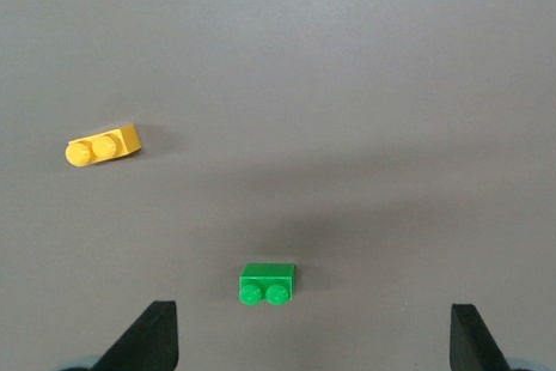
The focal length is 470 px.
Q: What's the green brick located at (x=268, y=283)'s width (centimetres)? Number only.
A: 6.4
